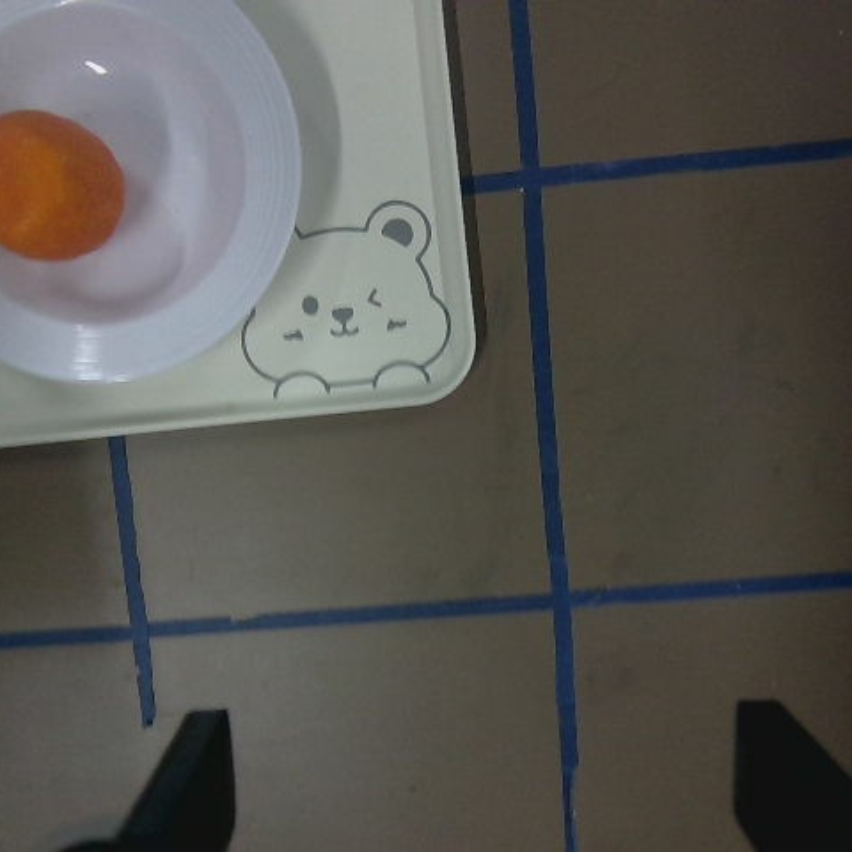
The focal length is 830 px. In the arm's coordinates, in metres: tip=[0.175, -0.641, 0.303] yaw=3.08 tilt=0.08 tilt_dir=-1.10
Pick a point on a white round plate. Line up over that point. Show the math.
White round plate: pixel (178, 84)
Going straight down, the gripper lands at: (463, 504)
Offset right in the image ~ -0.149 m
Offset up in the image ~ 0.233 m
Image right, in the arm's axes = (cos(yaw), sin(yaw)) = (cos(3.08), sin(3.08)) = (-0.998, 0.062)
Image up, in the arm's axes = (-sin(yaw), cos(yaw)) = (-0.062, -0.998)
Move = offset right * image right + offset up * image up = -0.149 * (-0.998, 0.062) + 0.233 * (-0.062, -0.998) = (0.134, -0.242) m
Target = tip + move = (0.175, -0.641) + (0.134, -0.242) = (0.309, -0.883) m
Distance to move = sqrt(0.134**2 + (-0.242)**2) = 0.277 m
Lined up to begin with (within 0.02 m)? 0.277 >= 0.02, so no
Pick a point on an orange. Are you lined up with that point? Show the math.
Orange: pixel (41, 185)
Going straight down, the gripper lands at: (463, 504)
Offset right in the image ~ -0.198 m
Offset up in the image ~ 0.167 m
Image right, in the arm's axes = (cos(yaw), sin(yaw)) = (cos(3.08), sin(3.08)) = (-0.998, 0.062)
Image up, in the arm's axes = (-sin(yaw), cos(yaw)) = (-0.062, -0.998)
Move = offset right * image right + offset up * image up = -0.198 * (-0.998, 0.062) + 0.167 * (-0.062, -0.998) = (0.187, -0.179) m
Target = tip + move = (0.175, -0.641) + (0.187, -0.179) = (0.362, -0.820) m
Distance to move = sqrt(0.187**2 + (-0.179)**2) = 0.259 m
Lined up (within 0.02 m)? 0.259 >= 0.02, so no
